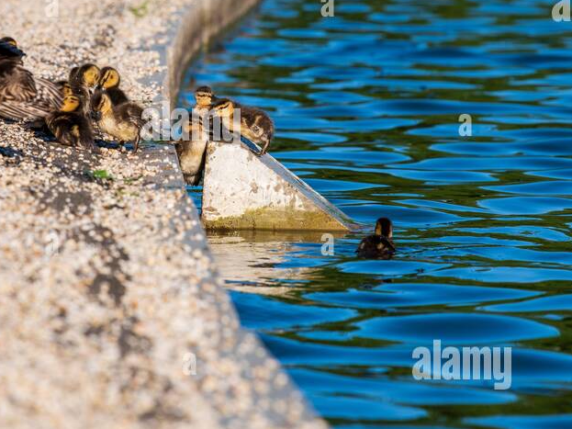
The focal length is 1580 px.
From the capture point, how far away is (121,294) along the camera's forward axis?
646 cm

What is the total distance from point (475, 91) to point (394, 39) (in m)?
2.18

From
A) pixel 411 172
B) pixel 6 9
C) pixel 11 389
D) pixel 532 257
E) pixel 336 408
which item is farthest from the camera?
pixel 6 9

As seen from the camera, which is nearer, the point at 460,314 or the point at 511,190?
the point at 460,314

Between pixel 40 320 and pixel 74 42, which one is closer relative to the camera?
pixel 40 320

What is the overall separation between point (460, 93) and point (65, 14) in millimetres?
3305

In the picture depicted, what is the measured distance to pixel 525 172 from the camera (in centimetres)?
1051

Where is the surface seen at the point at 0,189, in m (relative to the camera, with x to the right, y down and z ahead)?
(-1.45, -0.13, 7.95)

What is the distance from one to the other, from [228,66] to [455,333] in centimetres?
667

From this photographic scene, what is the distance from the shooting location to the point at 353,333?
7474 mm

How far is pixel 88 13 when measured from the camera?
13007mm

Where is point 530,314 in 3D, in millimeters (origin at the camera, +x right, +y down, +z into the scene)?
(1181, 484, 7743)

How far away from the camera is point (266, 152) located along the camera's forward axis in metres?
10.7

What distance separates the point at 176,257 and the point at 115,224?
64 cm

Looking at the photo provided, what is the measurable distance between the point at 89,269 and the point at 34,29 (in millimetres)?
5928

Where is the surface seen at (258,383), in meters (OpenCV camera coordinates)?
(-0.10, 0.60, 5.59)

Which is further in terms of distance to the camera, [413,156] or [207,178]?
[413,156]

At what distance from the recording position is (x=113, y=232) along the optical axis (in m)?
7.34

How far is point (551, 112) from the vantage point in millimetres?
12189

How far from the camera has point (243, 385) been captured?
18.2 feet

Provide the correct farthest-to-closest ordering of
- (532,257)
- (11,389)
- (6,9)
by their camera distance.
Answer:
1. (6,9)
2. (532,257)
3. (11,389)

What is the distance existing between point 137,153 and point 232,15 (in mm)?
6471

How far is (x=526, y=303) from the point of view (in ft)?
26.0
